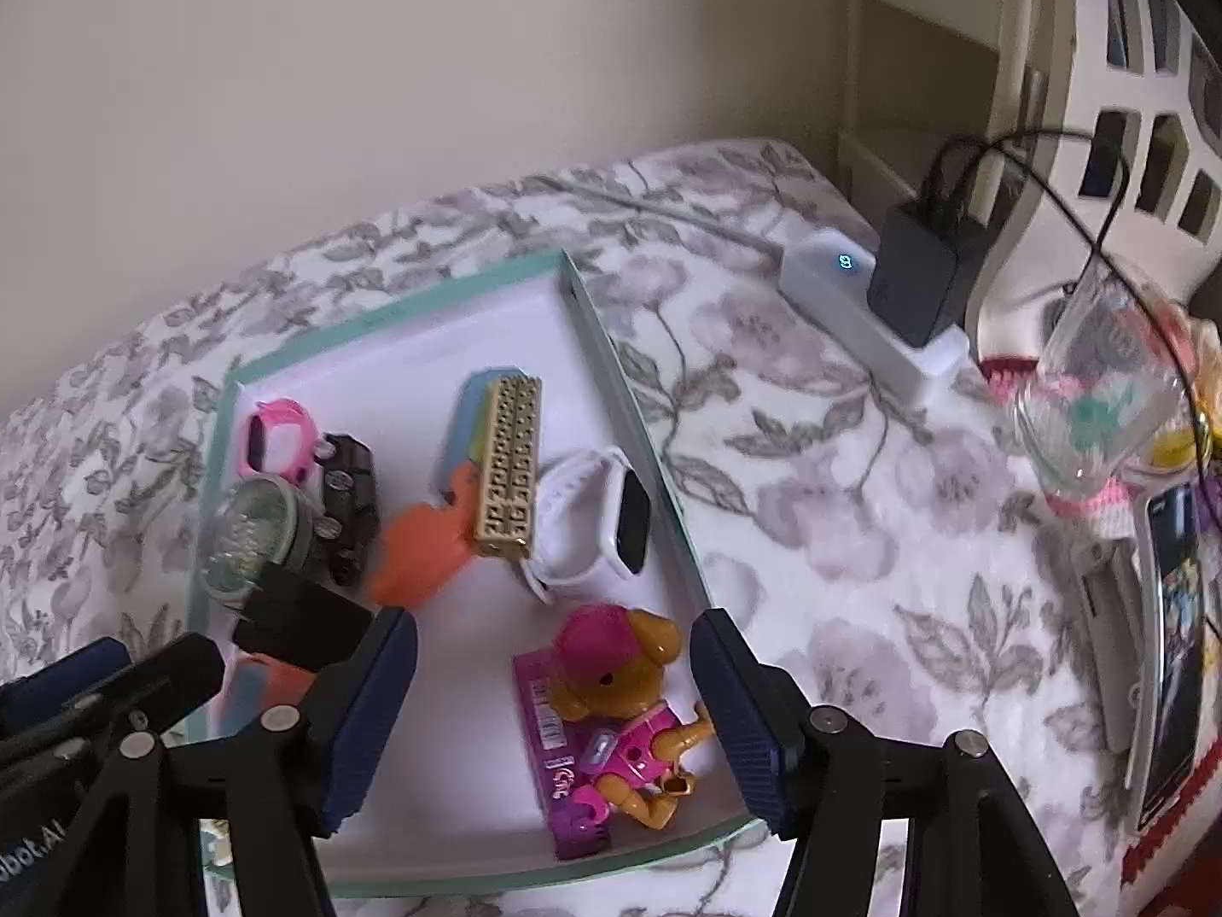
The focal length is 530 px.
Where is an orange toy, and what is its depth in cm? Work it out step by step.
Position in the image: (425, 546)
Opposite edges: (401, 513), (456, 573)
Apparent span = √((456 - 401)² + (573 - 513)²) = 81 px
True span ≈ 3.5 cm
Distance from the camera = focal length · true span / apparent span = 530 · 3.5 / 81 = 22.9 cm
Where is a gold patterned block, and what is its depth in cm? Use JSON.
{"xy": [510, 490], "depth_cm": 20.1}
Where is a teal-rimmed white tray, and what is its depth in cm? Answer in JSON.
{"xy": [440, 728], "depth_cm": 19.1}
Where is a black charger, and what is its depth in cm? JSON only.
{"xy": [920, 277], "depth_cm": 17.9}
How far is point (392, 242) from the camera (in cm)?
38.8
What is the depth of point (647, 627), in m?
0.163
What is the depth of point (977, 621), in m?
0.165
